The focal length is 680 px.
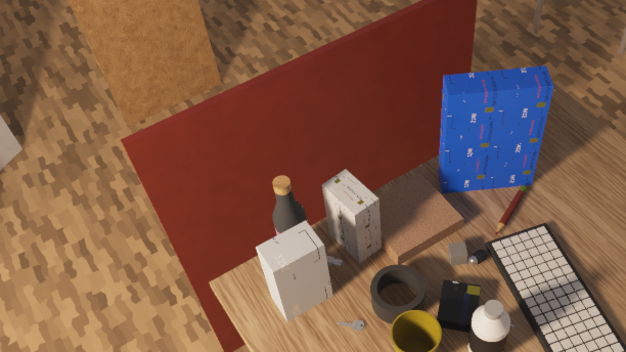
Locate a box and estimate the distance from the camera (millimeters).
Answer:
(296, 270), 1152 millimeters

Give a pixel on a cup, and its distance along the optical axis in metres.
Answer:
(415, 338), 1.189 metres

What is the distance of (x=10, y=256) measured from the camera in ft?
8.313

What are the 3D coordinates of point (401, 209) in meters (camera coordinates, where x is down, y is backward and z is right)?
(0.066, -1.346, 0.176)

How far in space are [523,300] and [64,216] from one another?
1.929 metres

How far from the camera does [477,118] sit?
4.052 ft

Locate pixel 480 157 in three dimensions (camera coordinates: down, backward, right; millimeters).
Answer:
(-37, -1317, 326)

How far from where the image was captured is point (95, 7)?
2498mm

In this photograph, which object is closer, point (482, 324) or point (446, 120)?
point (482, 324)

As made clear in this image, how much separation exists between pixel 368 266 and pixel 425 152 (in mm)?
802

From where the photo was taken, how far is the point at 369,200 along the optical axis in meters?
1.213

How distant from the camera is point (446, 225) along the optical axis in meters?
1.308

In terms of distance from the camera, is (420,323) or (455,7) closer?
(420,323)

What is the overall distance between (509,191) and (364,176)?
622 mm

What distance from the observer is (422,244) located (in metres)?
1.296

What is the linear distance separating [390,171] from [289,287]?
891 mm

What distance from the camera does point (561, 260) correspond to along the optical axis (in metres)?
1.247

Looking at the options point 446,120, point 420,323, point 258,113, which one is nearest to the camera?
point 420,323

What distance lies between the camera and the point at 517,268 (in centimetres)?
125.0

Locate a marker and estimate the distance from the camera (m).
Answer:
(511, 208), 1.339 m
